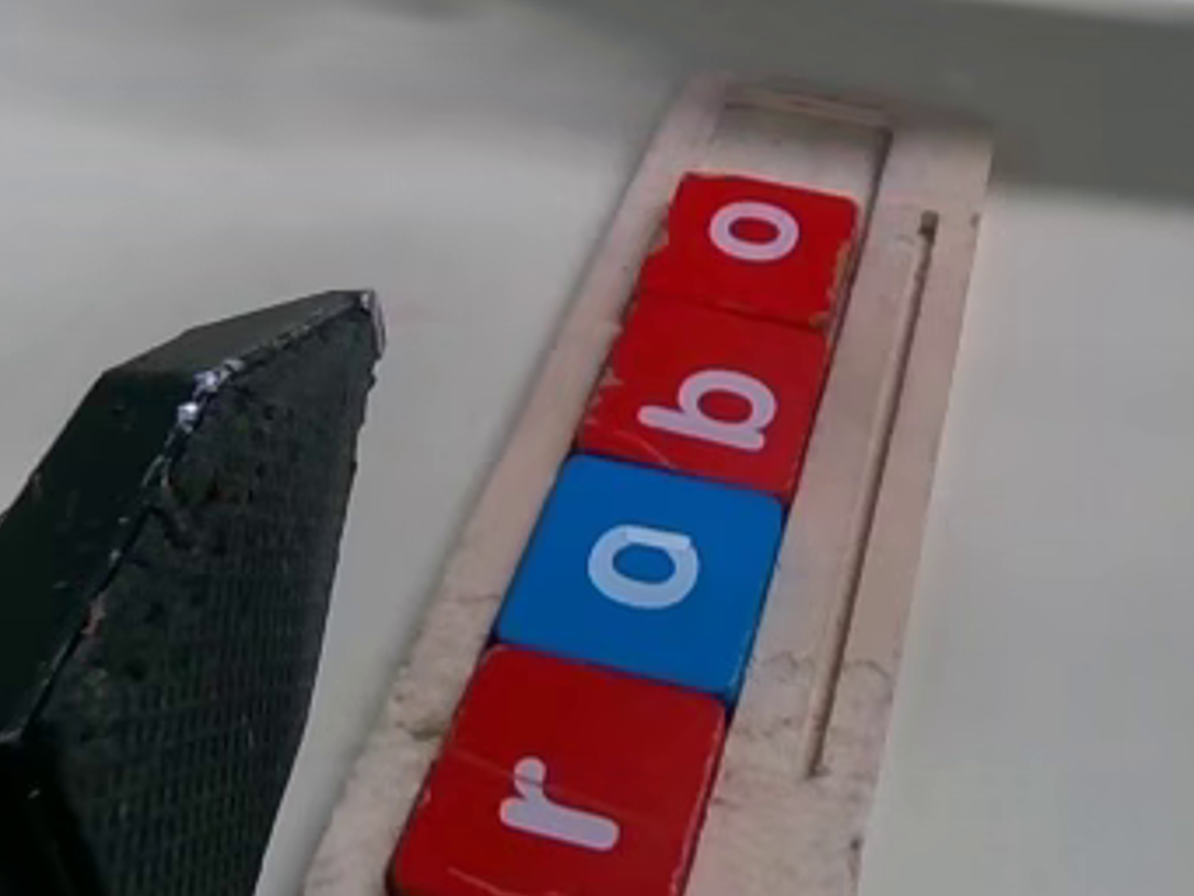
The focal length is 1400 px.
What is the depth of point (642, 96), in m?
0.27
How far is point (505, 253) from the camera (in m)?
0.24
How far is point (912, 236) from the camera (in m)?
0.24
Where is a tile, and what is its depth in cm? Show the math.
Position in the image: (642, 579)
Opposite edges: (535, 541), (761, 602)
Apparent size = sqrt((761 - 535)^2 + (602 - 541)^2) = 234 px
Actual size ≈ 3.1 cm
Depth = focal length * actual size / apparent size = 1400 * 3.1 / 234 = 18.5 cm
